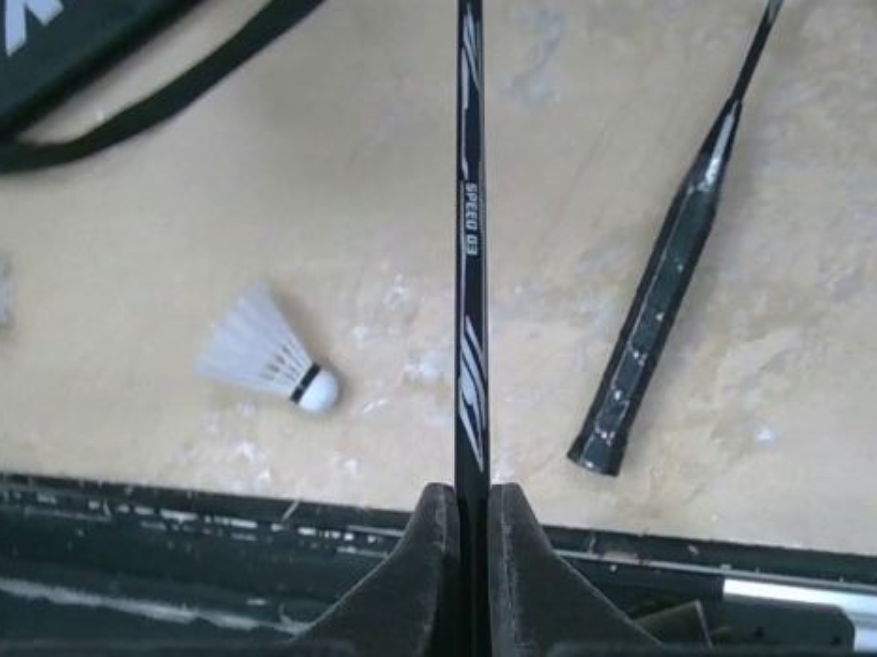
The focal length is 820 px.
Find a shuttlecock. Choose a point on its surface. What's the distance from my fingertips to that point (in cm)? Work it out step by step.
Where the fingertips would meet: at (476, 499), depth ~ 15.0 cm
Shuttlecock: at (256, 359), depth ~ 46.5 cm
Forward = object depth - fingertip depth = 46.5 - 15.0 = 31.5 cm
Right of the fingertips ~ -12.9 cm
Down from the fingertips ~ -4.7 cm
Straight-line distance = sqrt(forward**2 + right**2 + down**2) = sqrt(31.5**2 + (-12.9)**2 + (-4.7)**2) = 34.4 cm
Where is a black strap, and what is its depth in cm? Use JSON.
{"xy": [19, 156], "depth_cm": 51.3}
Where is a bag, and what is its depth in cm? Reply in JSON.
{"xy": [34, 17], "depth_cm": 49.1}
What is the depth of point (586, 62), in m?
0.450
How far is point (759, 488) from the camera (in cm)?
44.8
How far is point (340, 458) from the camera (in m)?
0.492
